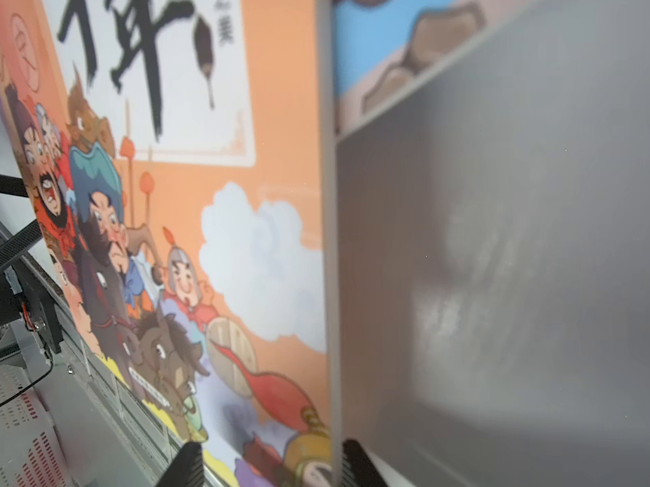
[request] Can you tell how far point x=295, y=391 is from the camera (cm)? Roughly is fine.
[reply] 8 cm
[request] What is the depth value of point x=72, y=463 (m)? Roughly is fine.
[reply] 0.54 m
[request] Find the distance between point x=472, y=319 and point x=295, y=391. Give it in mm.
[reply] 39 mm
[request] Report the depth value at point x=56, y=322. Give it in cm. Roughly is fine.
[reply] 30 cm
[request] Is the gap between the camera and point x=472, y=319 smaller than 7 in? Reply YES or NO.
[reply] YES
